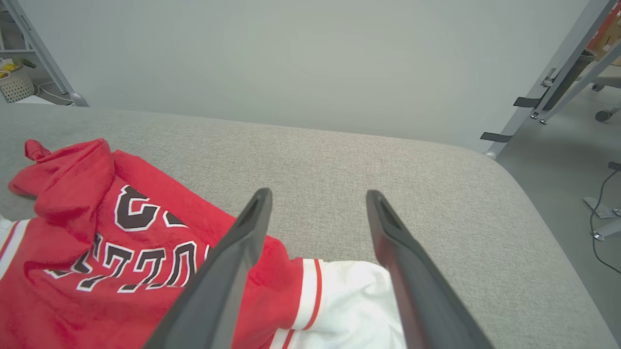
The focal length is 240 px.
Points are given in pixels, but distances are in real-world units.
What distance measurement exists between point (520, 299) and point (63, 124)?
64.5cm

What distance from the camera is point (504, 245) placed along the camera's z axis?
0.841 ft

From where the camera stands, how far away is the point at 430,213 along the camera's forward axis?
0.911 ft

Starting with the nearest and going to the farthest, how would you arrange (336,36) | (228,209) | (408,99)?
(228,209) < (336,36) < (408,99)

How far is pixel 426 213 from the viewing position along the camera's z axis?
0.277 metres

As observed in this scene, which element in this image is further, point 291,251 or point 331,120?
point 331,120

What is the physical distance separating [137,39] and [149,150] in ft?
1.263

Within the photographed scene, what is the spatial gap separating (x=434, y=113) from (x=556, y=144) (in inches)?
41.42

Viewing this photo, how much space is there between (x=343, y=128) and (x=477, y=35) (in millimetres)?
307

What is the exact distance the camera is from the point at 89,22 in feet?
1.710

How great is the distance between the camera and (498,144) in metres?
0.553

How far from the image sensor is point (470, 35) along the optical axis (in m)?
0.407

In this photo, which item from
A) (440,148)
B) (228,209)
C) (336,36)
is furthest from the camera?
(336,36)

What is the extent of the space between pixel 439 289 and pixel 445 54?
50.3 cm

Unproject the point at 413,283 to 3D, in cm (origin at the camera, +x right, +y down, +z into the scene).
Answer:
(2.9, 3.1, 6.7)

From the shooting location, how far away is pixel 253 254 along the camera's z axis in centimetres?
8.1

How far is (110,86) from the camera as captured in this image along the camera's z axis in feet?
2.117

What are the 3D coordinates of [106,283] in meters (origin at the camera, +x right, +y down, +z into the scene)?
(-0.156, 0.084, 0.177)

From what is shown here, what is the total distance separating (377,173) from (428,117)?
301 mm

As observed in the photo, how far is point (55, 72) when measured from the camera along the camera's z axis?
64.7 centimetres

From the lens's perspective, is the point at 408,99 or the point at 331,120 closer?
the point at 408,99

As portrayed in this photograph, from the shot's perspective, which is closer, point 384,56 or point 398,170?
point 398,170

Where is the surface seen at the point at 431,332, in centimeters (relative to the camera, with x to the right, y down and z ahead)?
(2.9, 3.8, 5.6)
